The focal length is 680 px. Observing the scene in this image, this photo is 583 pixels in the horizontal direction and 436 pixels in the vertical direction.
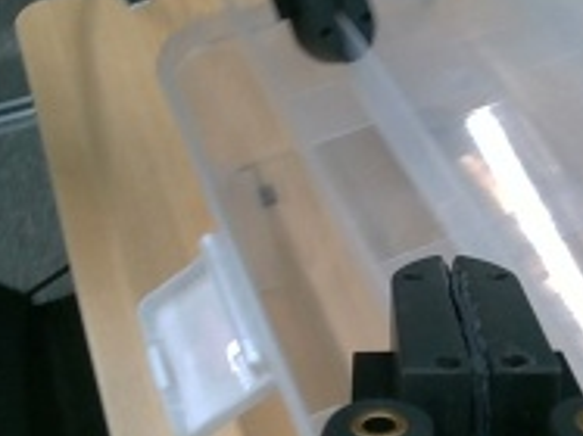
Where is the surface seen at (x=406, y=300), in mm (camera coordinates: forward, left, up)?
(98, -17, -12)

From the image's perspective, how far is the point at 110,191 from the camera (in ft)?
1.42

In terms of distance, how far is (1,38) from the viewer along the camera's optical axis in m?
1.62

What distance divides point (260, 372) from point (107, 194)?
22.3 centimetres

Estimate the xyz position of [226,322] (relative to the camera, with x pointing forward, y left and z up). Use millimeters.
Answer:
(280, 25, -43)

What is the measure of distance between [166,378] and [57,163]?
0.23 m

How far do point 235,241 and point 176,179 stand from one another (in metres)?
0.17

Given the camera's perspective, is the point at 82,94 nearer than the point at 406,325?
No

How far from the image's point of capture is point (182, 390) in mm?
275

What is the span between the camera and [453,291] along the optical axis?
0.11 metres

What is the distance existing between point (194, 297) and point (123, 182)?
0.533ft

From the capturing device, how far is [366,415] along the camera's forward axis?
69mm

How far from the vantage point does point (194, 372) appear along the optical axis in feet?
0.91

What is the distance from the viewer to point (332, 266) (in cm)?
37.7

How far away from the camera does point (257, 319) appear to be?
25.0 cm

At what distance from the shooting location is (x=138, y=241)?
0.41 metres

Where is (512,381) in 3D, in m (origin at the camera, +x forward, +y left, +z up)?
(0.074, -0.025, -0.019)

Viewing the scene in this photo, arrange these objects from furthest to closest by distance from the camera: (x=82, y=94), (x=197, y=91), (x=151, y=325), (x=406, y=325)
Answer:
(x=82, y=94) > (x=197, y=91) > (x=151, y=325) > (x=406, y=325)

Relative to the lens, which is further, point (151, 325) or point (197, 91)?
point (197, 91)

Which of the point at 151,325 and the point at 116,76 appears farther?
the point at 116,76

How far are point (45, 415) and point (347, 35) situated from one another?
27.4cm

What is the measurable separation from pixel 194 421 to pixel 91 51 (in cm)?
34.0

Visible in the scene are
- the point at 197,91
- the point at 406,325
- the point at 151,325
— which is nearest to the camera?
the point at 406,325
